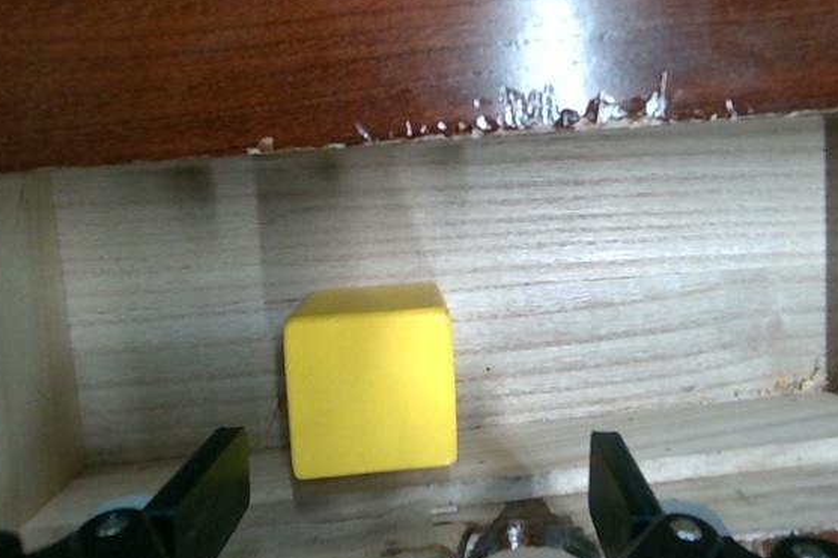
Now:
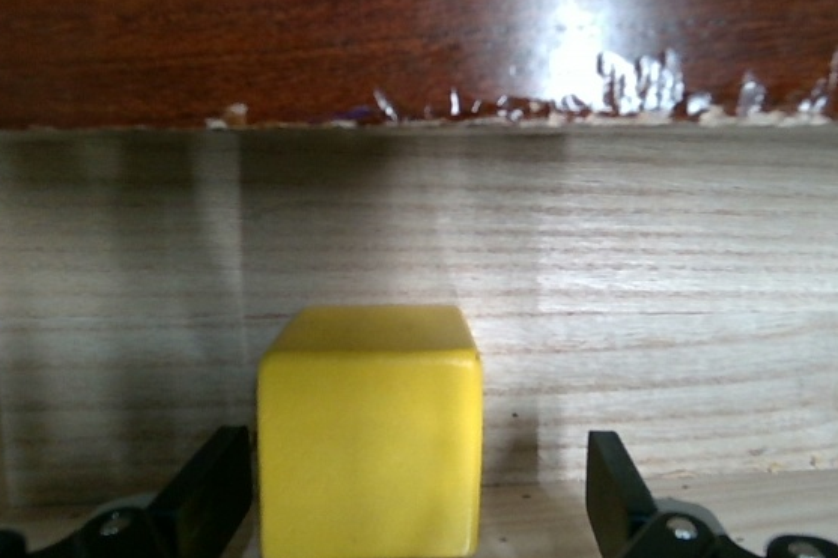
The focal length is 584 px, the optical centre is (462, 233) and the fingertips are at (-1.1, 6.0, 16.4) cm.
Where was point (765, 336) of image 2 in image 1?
[687, 292]
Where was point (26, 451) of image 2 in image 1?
[98, 421]
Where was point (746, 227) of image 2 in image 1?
[664, 205]
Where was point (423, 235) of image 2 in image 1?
[404, 228]
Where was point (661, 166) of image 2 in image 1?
[591, 161]
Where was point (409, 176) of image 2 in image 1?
[390, 182]
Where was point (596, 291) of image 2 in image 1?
[546, 264]
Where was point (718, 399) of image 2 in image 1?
[653, 346]
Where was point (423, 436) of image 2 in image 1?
[408, 375]
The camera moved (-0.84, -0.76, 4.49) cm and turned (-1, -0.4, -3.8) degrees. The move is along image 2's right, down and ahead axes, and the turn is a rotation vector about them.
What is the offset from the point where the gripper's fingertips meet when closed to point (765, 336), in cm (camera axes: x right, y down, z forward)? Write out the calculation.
In image 1: (687, 292)
Lens distortion: small
Corrected for the turn = (687, 292) rotated by (1, 0.4, 3.8) degrees = (687, 297)
Shift in x = 687 − 765 = -78 px
Pixels from centre = 687 − 462 = 225 px
Depth = (focal length × move right − pixels from centre × move ahead) ÷ shift = (584 × (-0.84) − 225 × 4.49) ÷ (-78) = (-490.56 − 1010.25) ÷ (-78) = -1500.81 ÷ (-78) = 19.2 cm
Right of the camera = (x − centre x) × depth ÷ focal length = (765 − 462) × 19.2 ÷ 584 = 10.0 cm
Down from the camera = (y − centre y) × depth ÷ focal length = (336 − 233) × 19.2 ÷ 584 = 3.4 cm
From the fingertips = (right, down, depth) − fingertips = (10.0, 3.4, 19.2) − (-1.1, 6.0, 16.4) = (11.1, -2.6, 2.8) cm
Between the fingers? no
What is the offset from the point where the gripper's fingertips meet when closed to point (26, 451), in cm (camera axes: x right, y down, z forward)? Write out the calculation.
In image 1: (98, 421)
Lens distortion: small
Corrected for the turn = (98, 421) rotated by (1, 0.4, 3.8) degrees = (94, 385)
Shift in x = 94 − 26 = 68 px
Pixels from centre = 94 − 462 = -368 px
Depth = (focal length × move right − pixels from centre × move ahead) ÷ shift = (584 × (-0.84) − (-368) × 4.49) ÷ 68 = (-490.56 − (-1652.32)) ÷ 68 = 1161.76 ÷ 68 = 17.1 cm
Right of the camera ≈ -12.9 cm
Down from the camera ≈ 6.5 cm
From the fingertips = (right, down, depth) − fingertips = (-12.9, 6.5, 17.1) − (-1.1, 6.0, 16.4) = (-11.8, 0.5, 0.7) cm
Between the fingers? no
